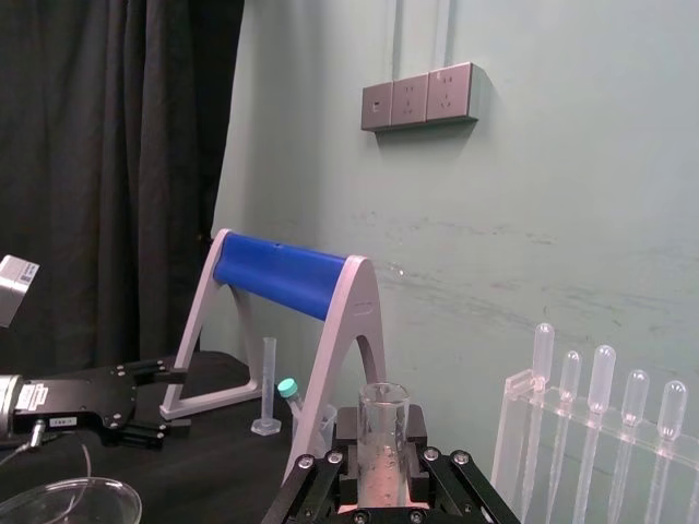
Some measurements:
Estimate the real-world distance between the point at (x=69, y=56) and the point at (x=494, y=391).
Answer: roughly 1214 mm
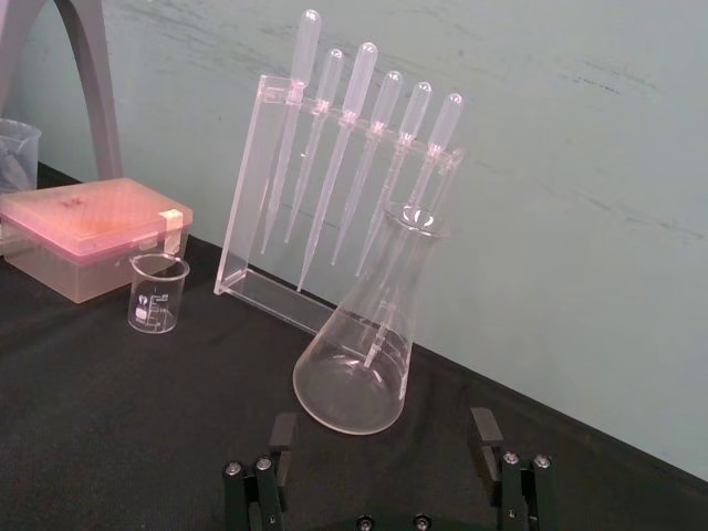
Estimate the real-world distance between the point at (x=583, y=232) and the point at (x=430, y=181).
Answer: roughly 364 mm
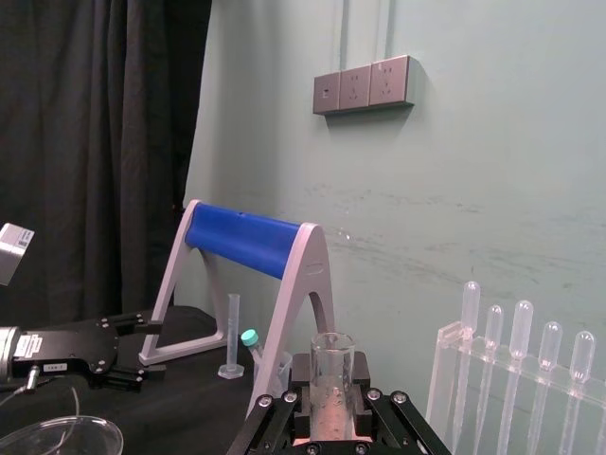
Estimate the real-world distance between the point at (x=561, y=223) and the point at (x=540, y=279).
Answer: roughly 93 mm
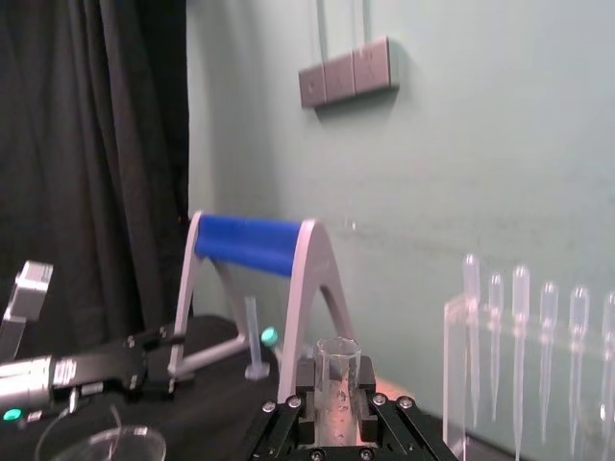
Estimate the real-world distance between the point at (x=438, y=184) and the point at (x=147, y=434).
Answer: roughly 622 mm
